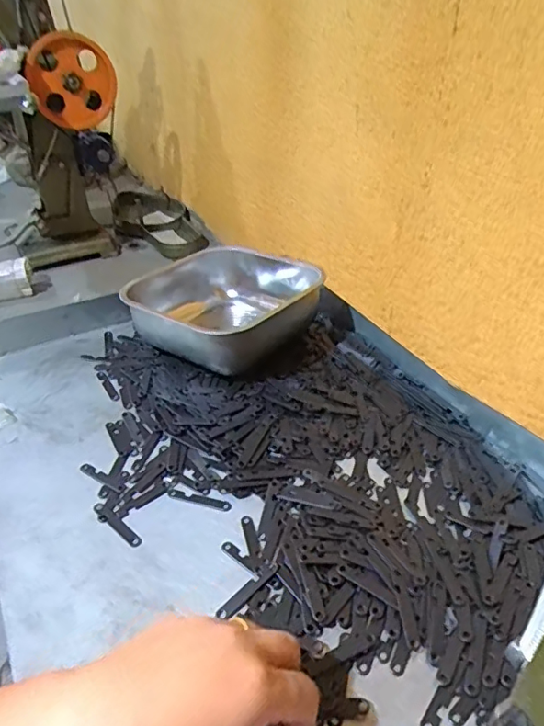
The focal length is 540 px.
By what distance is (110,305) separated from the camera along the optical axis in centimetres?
63.9

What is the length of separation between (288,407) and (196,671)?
0.944 ft

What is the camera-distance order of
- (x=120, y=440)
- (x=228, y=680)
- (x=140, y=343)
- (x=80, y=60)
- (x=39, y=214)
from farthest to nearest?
(x=39, y=214), (x=80, y=60), (x=140, y=343), (x=120, y=440), (x=228, y=680)

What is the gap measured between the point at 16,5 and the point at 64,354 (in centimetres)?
198.2

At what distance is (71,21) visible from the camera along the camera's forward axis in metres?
2.254

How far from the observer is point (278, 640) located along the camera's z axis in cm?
27.7

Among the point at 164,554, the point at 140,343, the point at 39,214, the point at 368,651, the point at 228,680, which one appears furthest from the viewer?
the point at 39,214

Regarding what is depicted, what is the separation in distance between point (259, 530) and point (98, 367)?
27.2 cm

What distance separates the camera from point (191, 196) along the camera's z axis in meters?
2.727

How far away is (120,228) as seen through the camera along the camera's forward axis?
8.941ft

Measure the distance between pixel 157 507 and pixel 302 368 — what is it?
0.206 metres

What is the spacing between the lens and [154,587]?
0.364 m

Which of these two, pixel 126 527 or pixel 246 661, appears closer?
pixel 246 661

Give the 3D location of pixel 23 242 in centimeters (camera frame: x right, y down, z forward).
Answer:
(-110.0, -53.5, 239.7)

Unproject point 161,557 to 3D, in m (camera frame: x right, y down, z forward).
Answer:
(-0.079, 0.138, 0.384)

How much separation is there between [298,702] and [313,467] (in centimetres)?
20.6

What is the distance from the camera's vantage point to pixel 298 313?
540 millimetres

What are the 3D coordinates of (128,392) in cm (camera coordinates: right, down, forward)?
(-14.4, 3.0, 54.0)

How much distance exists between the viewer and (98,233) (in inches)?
103.09

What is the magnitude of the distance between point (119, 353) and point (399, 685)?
416mm

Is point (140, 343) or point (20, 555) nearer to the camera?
point (20, 555)

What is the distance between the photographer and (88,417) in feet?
1.659

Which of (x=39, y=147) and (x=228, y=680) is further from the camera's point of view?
(x=39, y=147)
